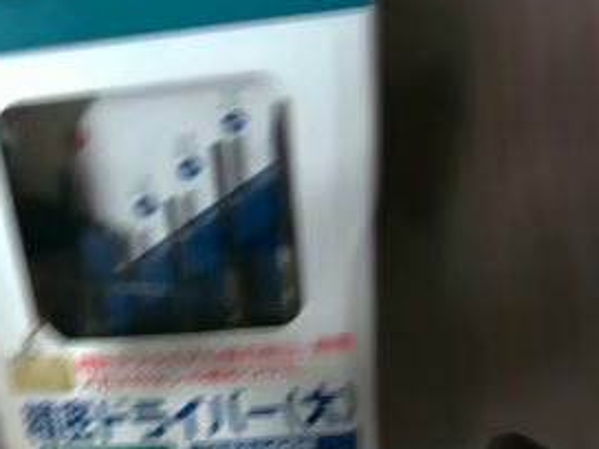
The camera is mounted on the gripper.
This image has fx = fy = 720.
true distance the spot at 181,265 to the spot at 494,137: 79 millimetres.
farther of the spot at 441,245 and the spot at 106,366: The spot at 441,245.
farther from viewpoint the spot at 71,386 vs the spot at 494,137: The spot at 494,137.
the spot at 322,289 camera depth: 126 millimetres.
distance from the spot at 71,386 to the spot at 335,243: 56 millimetres.
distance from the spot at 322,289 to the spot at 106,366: 42 millimetres.
